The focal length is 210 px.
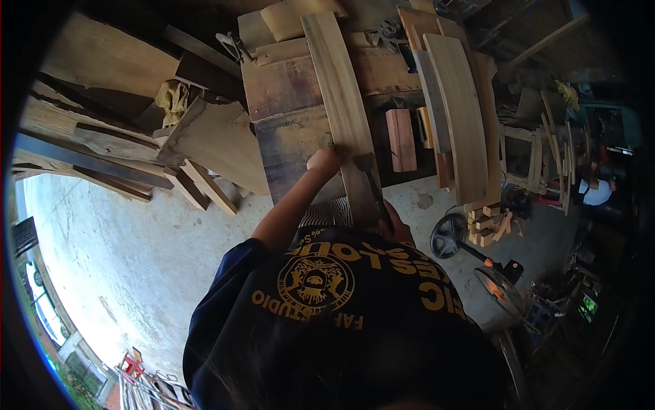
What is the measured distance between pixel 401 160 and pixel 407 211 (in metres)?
1.003

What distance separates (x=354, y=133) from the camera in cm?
53.6

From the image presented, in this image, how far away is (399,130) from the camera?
0.533 meters

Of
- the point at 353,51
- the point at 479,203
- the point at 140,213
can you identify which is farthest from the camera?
the point at 140,213

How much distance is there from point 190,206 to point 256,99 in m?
1.172

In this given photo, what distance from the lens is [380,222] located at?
50.7 centimetres

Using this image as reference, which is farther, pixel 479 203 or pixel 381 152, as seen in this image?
pixel 479 203

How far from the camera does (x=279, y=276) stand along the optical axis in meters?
0.221

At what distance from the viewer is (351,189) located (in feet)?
1.911

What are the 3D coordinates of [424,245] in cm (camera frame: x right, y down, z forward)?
(76.3, 32.1, 155.5)

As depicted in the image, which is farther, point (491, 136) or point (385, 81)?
point (491, 136)

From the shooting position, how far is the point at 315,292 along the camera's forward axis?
204mm

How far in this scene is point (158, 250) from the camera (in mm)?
1325

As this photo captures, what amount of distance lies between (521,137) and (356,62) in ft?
5.046

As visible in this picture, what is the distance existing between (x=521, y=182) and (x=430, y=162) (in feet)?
4.681

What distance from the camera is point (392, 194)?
1424 mm

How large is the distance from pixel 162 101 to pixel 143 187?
888 millimetres

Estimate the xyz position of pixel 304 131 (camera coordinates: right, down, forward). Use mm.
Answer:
(-69, -205, 555)

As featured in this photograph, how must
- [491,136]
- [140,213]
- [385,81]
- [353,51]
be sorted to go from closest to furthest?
[353,51] → [385,81] → [491,136] → [140,213]

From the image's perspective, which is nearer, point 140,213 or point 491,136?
point 491,136

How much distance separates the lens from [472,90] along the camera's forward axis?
0.448 m

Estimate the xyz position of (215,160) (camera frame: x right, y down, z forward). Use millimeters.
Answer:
(-501, -199, 811)

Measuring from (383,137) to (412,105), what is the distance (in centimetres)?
14.9
